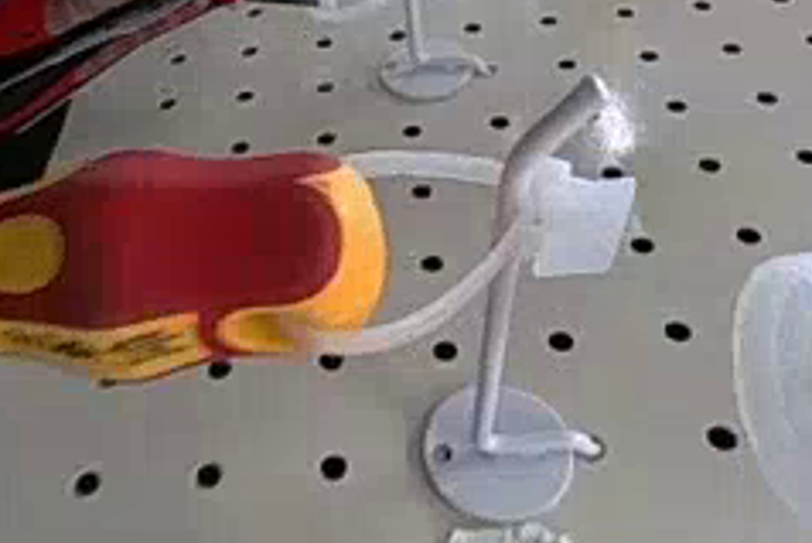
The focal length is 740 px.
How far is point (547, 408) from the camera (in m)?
0.170
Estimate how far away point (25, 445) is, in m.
0.180
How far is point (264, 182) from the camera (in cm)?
9.6
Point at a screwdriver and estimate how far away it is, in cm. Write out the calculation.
Location: (131, 271)
Opposite edges: (47, 179), (47, 360)
Apparent span = 360 − 179 = 181 px
Actual span ≈ 2.4 cm
Depth = focal length × actual span ÷ apparent span = 740 × 2.4 ÷ 181 = 9.8 cm
